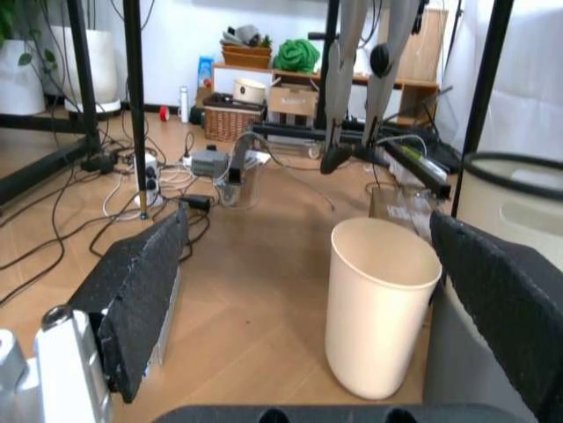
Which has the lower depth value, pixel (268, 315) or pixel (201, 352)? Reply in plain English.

The closer one is pixel (201, 352).

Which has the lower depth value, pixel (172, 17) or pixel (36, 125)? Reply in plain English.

The closer one is pixel (36, 125).

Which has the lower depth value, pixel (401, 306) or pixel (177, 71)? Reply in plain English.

The closer one is pixel (401, 306).

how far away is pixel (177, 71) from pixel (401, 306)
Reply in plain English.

Straight line: 2.56 metres.

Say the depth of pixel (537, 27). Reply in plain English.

1.43 metres or so.

